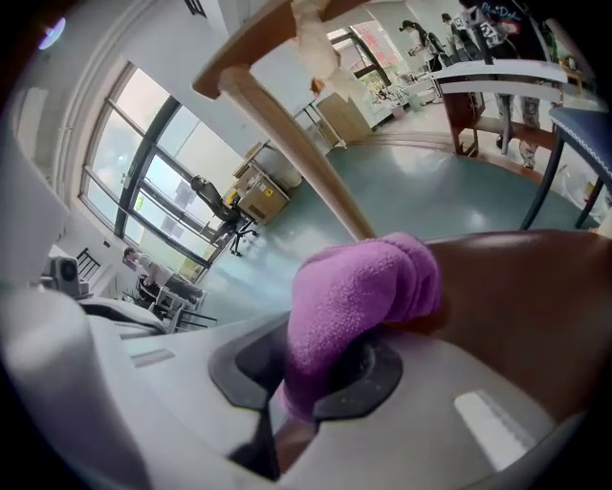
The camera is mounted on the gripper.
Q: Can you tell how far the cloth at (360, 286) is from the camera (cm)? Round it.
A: 6 cm
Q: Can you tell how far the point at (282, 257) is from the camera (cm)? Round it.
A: 117 cm
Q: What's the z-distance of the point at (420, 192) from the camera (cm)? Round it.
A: 62 cm
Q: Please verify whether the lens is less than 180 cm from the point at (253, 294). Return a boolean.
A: true
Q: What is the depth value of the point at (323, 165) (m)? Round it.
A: 0.12 m
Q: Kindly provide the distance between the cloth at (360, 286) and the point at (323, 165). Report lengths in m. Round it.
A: 0.11 m
